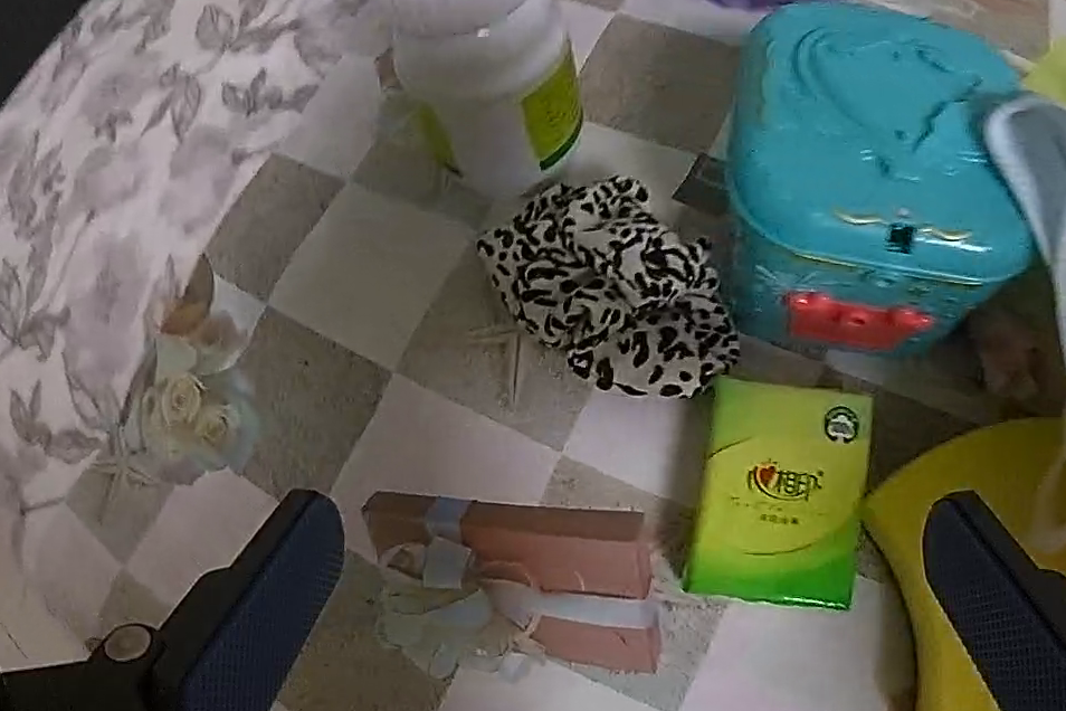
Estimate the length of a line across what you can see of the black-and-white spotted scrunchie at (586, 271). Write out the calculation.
Real size ≈ 5.1 cm
Edge pixels: (561, 348), (672, 232)
Size in the image = √((672 - 561)² + (348 - 232)²) = 161 px
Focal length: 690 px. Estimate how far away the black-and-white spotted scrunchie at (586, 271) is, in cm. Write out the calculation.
Distance = focal length · real size / size in the image = 690 · 5.1 / 161 = 21.9 cm
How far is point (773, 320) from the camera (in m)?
0.206
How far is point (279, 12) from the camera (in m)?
0.328
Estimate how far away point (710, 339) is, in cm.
21.1
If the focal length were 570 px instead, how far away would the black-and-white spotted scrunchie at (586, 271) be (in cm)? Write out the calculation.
Distance = focal length · real size / size in the image = 570 · 5.1 / 161 = 18.1 cm
